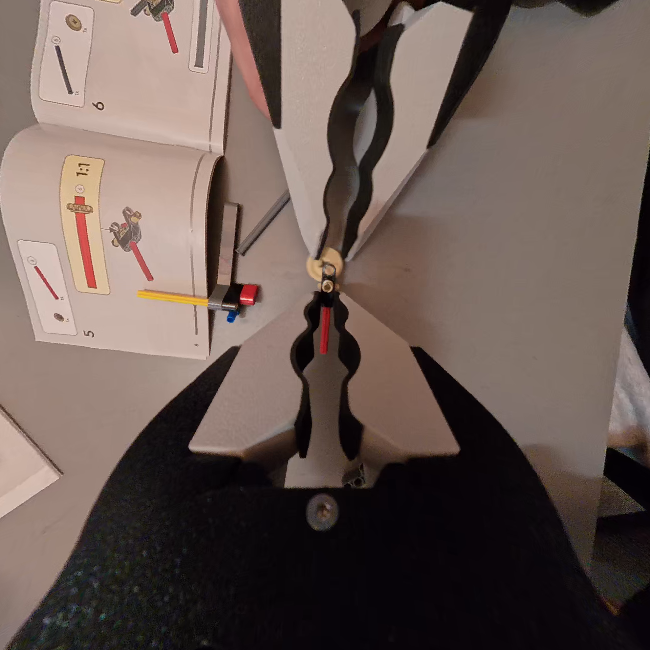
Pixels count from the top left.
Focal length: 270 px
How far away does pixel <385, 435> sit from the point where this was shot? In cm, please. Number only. 7
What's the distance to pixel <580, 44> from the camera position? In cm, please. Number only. 17
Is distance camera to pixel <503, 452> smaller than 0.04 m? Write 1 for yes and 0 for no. 0
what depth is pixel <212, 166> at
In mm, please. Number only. 152
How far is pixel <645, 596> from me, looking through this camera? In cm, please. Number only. 24
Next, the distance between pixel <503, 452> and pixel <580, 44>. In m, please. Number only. 0.26
